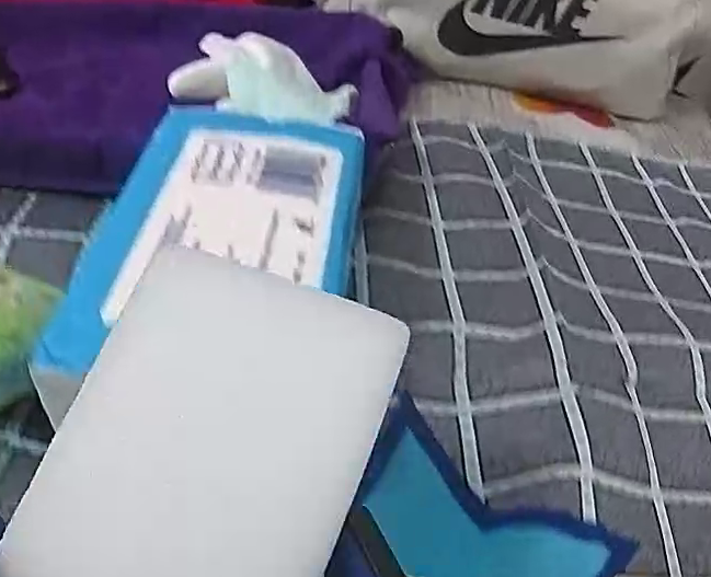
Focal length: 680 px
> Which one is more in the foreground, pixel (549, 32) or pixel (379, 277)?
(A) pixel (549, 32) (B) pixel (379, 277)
(B)
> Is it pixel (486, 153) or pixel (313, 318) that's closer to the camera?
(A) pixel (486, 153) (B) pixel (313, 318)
(B)
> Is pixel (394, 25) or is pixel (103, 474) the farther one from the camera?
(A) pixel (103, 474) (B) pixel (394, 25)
(B)
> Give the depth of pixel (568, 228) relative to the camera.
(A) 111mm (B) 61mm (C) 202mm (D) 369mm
(D)
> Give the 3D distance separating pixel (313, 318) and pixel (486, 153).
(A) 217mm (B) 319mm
(B)
